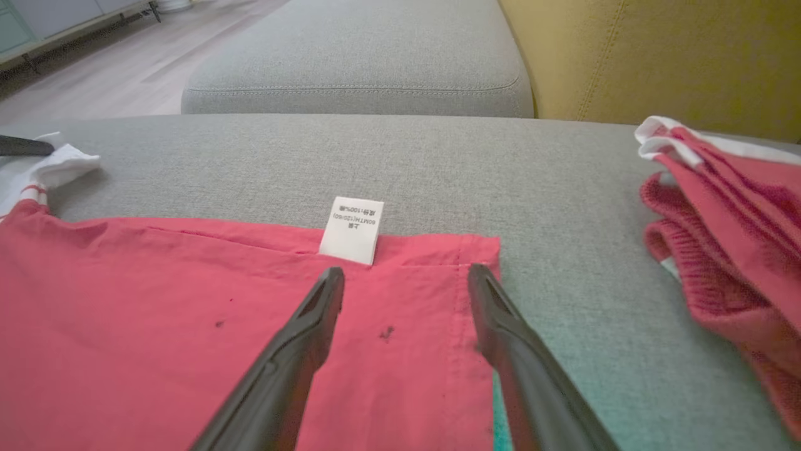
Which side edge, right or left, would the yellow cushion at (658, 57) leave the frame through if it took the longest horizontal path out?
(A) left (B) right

(A)

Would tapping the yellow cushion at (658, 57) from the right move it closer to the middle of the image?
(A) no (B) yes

(B)

